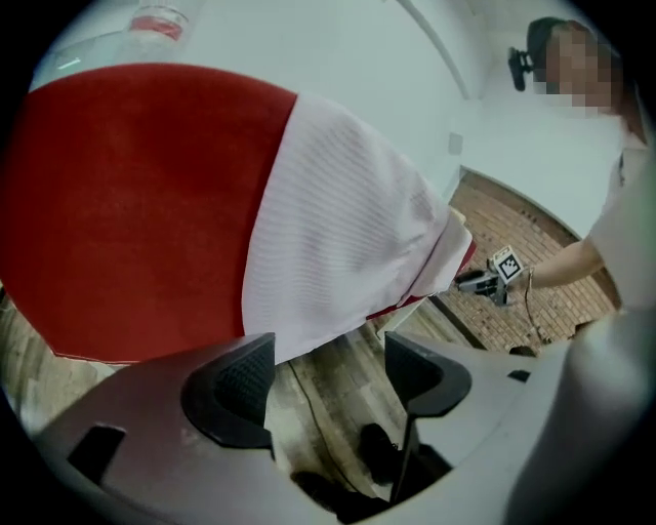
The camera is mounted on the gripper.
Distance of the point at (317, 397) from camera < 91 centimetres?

yes

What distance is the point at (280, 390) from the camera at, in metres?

0.519 metres

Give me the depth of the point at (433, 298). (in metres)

1.547 metres

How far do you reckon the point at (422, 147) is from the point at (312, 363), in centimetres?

173.0 centimetres

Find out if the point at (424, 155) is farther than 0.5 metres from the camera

yes

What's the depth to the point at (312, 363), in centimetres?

66.4 centimetres

